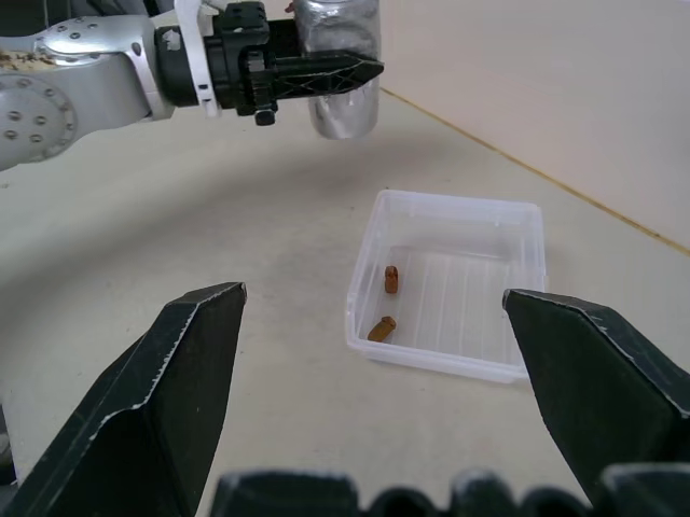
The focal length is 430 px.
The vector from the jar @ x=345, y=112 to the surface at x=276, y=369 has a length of 169 mm.
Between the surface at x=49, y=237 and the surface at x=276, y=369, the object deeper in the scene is the surface at x=49, y=237.
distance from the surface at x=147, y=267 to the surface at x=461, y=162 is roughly 259 mm
